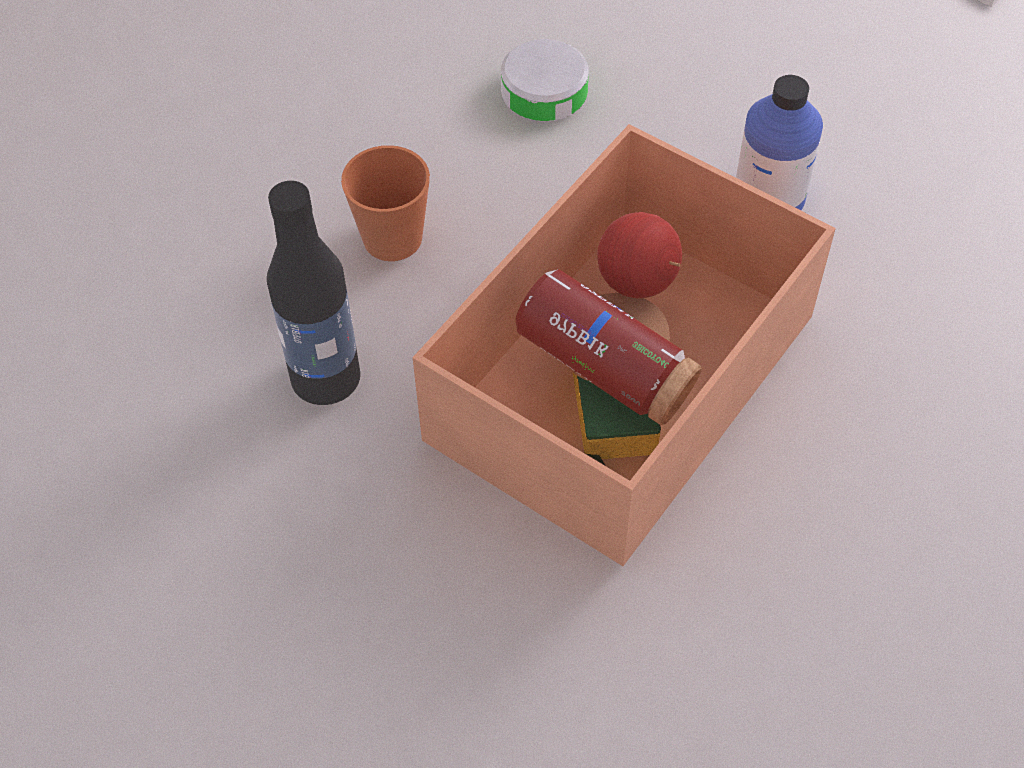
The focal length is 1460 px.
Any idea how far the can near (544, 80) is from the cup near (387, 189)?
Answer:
0.7 feet
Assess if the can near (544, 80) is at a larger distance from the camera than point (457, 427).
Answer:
yes
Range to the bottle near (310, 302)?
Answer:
3.7 feet
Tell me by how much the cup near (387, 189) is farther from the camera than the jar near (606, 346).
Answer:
0.6 feet
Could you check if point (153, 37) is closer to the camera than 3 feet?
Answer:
no
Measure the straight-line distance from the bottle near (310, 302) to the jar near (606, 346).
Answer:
0.8 feet
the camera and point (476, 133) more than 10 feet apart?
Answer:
no
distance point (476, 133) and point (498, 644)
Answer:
1.7 feet
